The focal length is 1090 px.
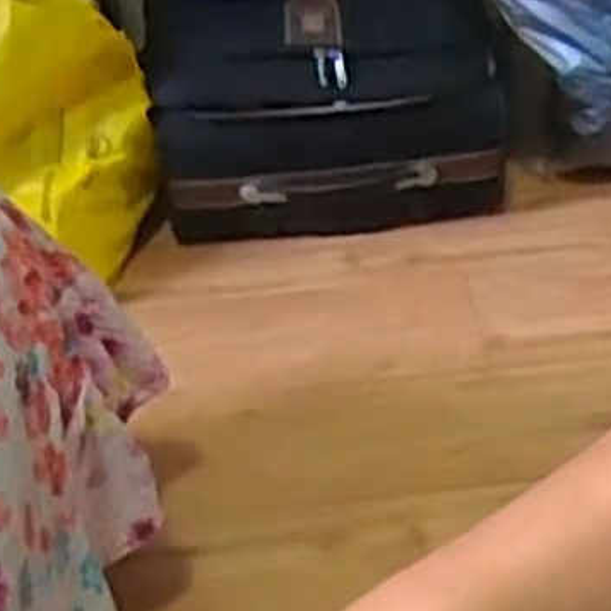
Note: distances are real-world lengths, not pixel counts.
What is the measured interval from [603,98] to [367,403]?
0.559 m

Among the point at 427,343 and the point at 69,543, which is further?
the point at 427,343

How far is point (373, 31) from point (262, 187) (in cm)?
23.6

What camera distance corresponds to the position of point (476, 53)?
138.6 centimetres

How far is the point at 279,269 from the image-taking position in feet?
4.612

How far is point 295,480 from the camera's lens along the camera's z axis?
44.14 inches

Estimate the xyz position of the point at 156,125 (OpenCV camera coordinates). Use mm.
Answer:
(-183, -223, 1419)

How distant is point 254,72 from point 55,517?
2.510 feet

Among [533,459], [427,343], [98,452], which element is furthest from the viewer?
[427,343]

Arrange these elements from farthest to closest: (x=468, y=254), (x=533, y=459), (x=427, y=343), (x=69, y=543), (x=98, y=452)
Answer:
1. (x=468, y=254)
2. (x=427, y=343)
3. (x=533, y=459)
4. (x=98, y=452)
5. (x=69, y=543)

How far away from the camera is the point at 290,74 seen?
4.523 feet

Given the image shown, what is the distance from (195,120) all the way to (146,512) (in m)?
0.613

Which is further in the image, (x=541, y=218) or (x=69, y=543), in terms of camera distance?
(x=541, y=218)

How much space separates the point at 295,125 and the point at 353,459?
17.42 inches

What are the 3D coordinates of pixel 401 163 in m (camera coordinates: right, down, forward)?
(0.122, -0.178, 1.388)

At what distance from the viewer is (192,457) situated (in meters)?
1.150

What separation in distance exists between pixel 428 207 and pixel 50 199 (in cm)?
47.0

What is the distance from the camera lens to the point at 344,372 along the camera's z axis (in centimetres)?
124.2

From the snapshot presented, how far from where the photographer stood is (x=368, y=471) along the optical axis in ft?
3.695

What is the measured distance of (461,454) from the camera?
3.707 ft

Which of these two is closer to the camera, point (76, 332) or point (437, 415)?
point (76, 332)

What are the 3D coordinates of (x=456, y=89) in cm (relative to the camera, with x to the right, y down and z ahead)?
(18.7, -26.6, 136.1)

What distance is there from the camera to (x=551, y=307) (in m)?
1.303
